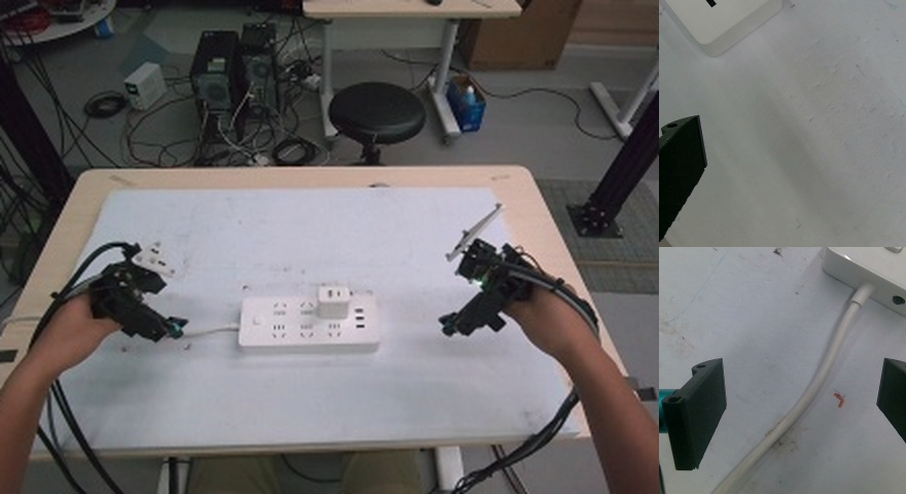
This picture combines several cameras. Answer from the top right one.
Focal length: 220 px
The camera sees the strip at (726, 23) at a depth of 18.2 cm.
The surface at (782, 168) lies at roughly 20.8 cm from the camera.
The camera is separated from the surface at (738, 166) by 20.7 cm.
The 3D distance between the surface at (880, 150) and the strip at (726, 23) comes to 17.9 cm.
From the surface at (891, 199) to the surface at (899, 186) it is 1.4 cm.
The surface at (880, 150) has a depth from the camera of 21.1 cm.
